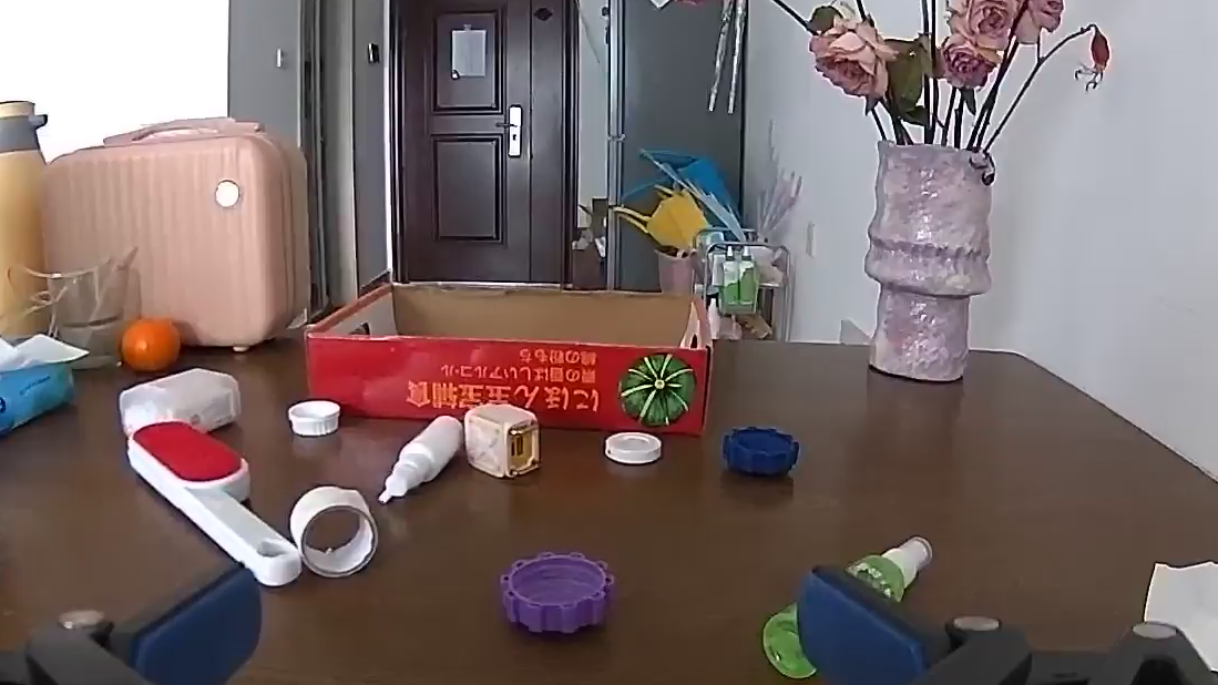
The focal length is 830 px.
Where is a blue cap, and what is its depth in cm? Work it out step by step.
Location: (753, 448)
Edge pixels: (723, 451), (799, 451)
Apparent span = 799 - 723 = 76 px
Real span: about 5.4 cm
Depth = focal length * real span / apparent span = 830 * 5.4 / 76 = 59.0 cm
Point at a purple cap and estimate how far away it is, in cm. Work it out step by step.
Location: (550, 593)
Edge pixels: (500, 590), (609, 594)
Apparent span = sqrt((609 - 500)^2 + (594 - 590)^2) = 109 px
Real span: about 5.2 cm
Depth = focal length * real span / apparent span = 830 * 5.2 / 109 = 39.6 cm
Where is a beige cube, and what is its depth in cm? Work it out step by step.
Location: (501, 433)
Edge pixels: (464, 440), (538, 440)
Apparent span = 538 - 464 = 74 px
Real span: about 5.1 cm
Depth = focal length * real span / apparent span = 830 * 5.1 / 74 = 57.2 cm
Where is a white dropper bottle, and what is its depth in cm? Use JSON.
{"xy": [432, 448], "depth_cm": 54.9}
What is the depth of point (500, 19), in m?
4.77
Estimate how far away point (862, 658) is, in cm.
10.3
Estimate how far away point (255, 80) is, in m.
3.11
